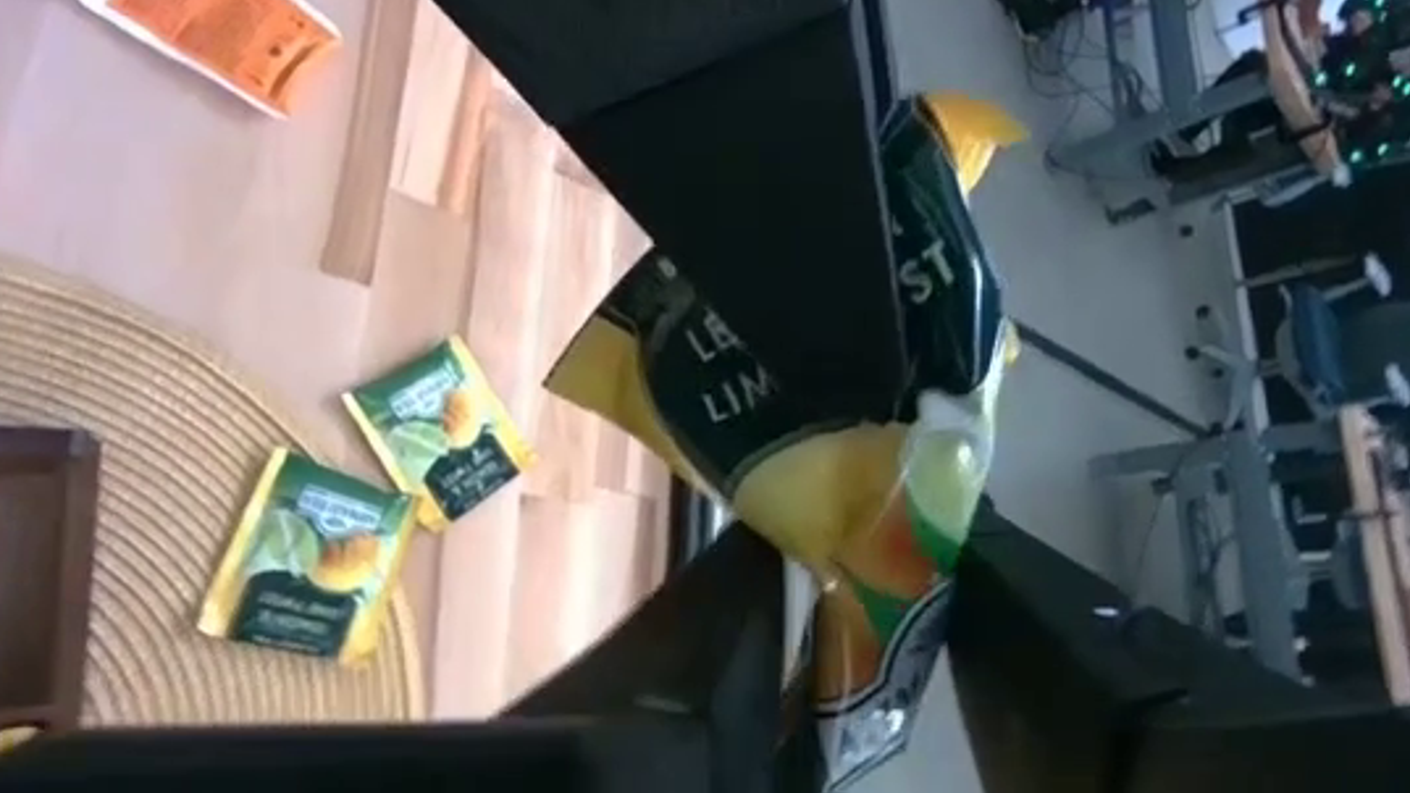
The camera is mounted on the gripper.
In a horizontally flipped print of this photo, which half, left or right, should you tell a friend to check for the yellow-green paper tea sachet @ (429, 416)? right
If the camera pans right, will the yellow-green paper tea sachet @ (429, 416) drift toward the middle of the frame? no
